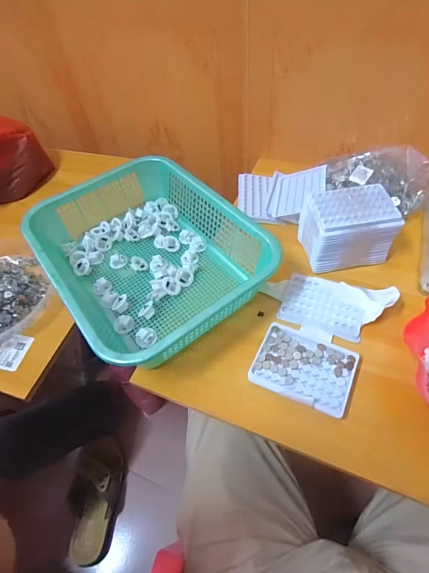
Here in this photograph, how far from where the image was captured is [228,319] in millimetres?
542

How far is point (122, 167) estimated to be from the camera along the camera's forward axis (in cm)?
66.3

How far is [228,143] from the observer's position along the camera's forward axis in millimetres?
819

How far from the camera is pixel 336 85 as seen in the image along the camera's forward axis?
634mm

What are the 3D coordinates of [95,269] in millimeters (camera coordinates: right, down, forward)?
(-224, -32, 627)

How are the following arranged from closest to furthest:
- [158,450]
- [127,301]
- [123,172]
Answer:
[127,301] → [123,172] → [158,450]

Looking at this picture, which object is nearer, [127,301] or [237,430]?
[237,430]

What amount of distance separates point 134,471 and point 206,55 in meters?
1.00

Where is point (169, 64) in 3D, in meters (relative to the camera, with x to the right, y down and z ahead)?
(-0.098, -0.483, 0.725)

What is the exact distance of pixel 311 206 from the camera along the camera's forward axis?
21.16 inches

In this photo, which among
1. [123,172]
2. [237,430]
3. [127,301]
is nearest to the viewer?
[237,430]

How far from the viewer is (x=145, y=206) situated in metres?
0.71

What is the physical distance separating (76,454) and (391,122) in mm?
1049

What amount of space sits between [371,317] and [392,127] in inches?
15.43

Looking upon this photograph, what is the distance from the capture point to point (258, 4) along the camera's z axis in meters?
0.58

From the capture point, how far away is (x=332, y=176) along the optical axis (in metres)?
0.65

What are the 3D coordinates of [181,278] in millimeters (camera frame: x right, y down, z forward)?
(-58, -13, 582)

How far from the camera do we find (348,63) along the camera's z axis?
601 millimetres

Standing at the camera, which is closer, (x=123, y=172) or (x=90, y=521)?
(x=123, y=172)

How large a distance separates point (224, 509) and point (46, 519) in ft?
2.00

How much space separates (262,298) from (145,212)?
317 mm

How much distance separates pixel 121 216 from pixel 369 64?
21.21 inches

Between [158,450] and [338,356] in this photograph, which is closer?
[338,356]
